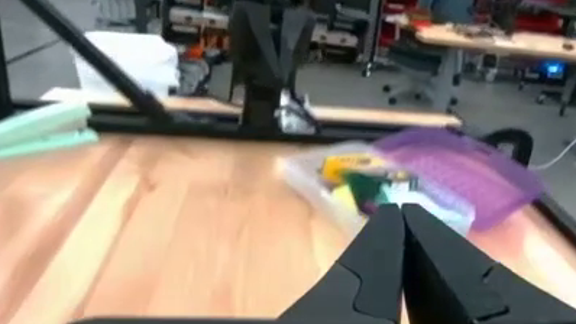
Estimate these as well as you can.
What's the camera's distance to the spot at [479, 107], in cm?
Its depth is about 377.2 centimeters.
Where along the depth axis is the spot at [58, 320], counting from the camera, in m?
About 0.382 meters from the camera.
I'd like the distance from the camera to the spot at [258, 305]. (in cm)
40.4 centimeters from the camera.
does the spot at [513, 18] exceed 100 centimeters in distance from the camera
Yes.
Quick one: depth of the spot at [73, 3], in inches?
About 184.5 inches from the camera.
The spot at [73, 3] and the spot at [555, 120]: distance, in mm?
approx 4525 millimeters
